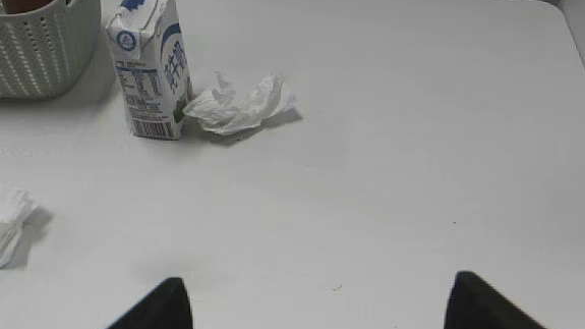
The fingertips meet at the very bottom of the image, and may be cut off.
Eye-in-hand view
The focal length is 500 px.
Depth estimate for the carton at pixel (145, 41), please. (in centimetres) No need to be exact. Approximately 36 cm
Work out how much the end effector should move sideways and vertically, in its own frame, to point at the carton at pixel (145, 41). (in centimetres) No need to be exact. Left 12 cm; up 4 cm
